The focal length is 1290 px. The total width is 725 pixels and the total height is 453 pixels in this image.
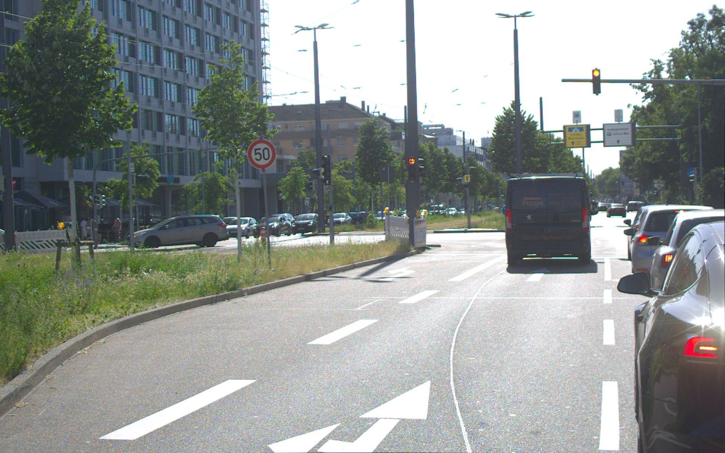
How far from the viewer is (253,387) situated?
35.8 ft

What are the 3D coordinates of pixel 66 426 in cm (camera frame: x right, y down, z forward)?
(-206, 143, 908)

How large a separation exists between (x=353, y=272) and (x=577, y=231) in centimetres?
596

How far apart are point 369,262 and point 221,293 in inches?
430

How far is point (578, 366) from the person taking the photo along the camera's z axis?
12180 millimetres

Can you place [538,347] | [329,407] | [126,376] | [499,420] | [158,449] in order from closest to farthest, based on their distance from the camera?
[158,449] → [499,420] → [329,407] → [126,376] → [538,347]

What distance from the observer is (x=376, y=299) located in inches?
828

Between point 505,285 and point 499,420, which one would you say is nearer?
point 499,420

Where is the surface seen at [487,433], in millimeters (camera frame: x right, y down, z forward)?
(853, 1414, 8693)

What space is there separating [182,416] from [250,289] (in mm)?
12259

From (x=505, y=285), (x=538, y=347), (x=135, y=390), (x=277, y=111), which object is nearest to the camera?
(x=135, y=390)

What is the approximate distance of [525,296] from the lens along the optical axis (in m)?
21.2

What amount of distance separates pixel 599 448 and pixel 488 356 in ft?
16.0

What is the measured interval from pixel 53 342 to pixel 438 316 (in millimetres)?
5859

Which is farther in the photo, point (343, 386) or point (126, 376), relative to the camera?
point (126, 376)

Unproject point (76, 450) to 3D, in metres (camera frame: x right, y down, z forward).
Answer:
(-1.82, 1.45, 8.29)

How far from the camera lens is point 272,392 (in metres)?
10.7

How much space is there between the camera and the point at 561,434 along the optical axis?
28.2 ft

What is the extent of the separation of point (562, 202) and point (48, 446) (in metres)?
24.0

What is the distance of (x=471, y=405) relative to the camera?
9.86m

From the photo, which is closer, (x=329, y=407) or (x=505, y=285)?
(x=329, y=407)

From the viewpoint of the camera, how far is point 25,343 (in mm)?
12961

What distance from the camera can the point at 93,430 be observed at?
8950mm
